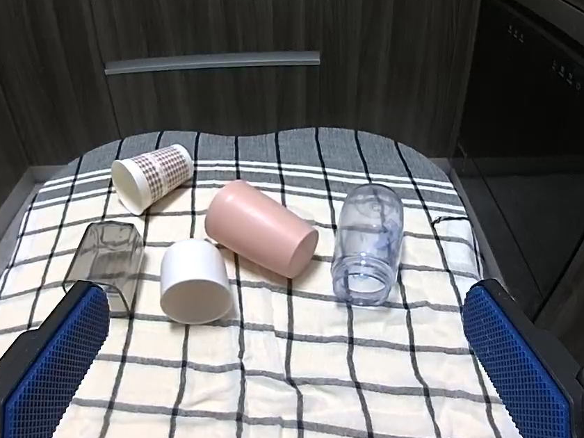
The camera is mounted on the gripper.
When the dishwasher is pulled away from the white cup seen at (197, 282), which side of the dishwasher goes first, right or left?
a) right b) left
a
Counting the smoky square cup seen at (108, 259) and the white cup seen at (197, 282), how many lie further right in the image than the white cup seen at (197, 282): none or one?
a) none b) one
a
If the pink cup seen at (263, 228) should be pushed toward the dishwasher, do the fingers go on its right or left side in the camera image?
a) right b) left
b
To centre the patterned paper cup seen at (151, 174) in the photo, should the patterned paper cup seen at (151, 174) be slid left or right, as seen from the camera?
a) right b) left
a
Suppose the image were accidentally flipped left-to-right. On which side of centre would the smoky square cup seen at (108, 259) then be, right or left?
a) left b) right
b
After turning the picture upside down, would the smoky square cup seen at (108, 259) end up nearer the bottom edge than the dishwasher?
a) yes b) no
b
